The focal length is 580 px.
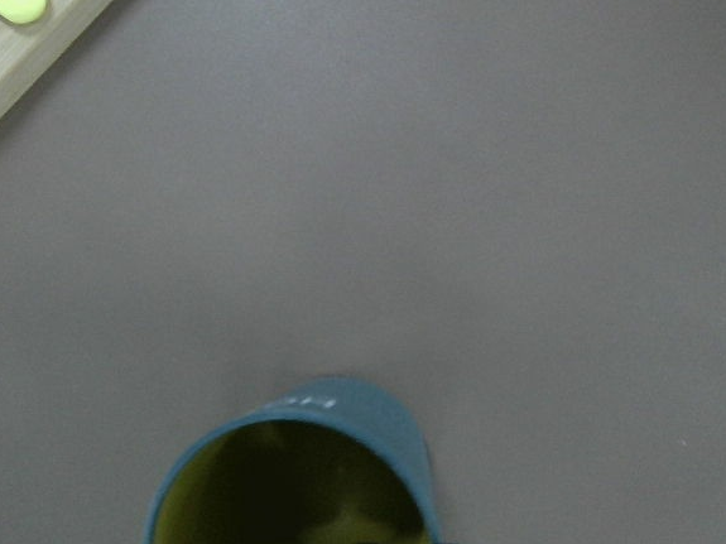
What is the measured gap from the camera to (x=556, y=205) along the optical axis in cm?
25.6

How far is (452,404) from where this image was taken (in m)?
0.255

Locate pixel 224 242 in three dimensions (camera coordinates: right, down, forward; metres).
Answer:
(-0.064, -0.013, 0.268)

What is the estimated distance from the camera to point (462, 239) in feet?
0.849

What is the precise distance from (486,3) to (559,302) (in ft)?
0.456

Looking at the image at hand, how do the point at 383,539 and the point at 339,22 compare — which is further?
the point at 339,22

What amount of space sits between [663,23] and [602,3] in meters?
0.028

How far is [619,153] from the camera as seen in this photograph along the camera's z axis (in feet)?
0.838

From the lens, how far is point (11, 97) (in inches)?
10.82

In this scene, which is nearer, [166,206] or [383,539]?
[383,539]

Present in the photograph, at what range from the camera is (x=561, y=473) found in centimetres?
24.9

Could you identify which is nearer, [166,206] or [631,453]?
[631,453]

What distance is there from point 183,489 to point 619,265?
0.195 metres

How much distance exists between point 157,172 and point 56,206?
2.04 inches

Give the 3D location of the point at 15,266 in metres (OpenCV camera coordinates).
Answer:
(-0.165, -0.002, 0.275)

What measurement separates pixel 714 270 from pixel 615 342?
52mm

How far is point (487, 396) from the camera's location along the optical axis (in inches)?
10.00

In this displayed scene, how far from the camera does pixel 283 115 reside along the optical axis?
0.883 ft

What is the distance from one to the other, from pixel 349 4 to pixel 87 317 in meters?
0.190

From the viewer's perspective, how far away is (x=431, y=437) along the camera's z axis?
10.03 inches

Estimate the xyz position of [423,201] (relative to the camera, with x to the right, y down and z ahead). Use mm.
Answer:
(27, -32, 261)
